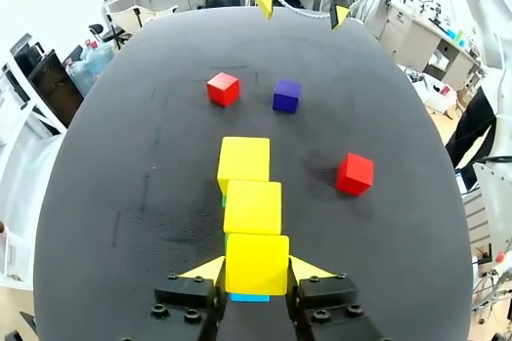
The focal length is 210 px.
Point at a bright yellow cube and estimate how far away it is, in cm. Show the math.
Pixel: (253, 201)
Edges: (226, 207), (281, 208)
Size in pixels = sqrt((281 - 226)**2 + (208 - 207)**2) = 55 px
Physical size ~ 3.0 cm
Distance = focal length * physical size / size in pixels = 210 * 3.0 / 55 = 11.5 cm
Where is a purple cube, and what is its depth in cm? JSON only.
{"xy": [286, 98], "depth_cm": 23.6}
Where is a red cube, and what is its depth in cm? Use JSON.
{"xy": [356, 174], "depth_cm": 19.1}
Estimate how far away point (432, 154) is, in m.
0.245
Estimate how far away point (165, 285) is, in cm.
7.7
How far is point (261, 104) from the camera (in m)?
0.264
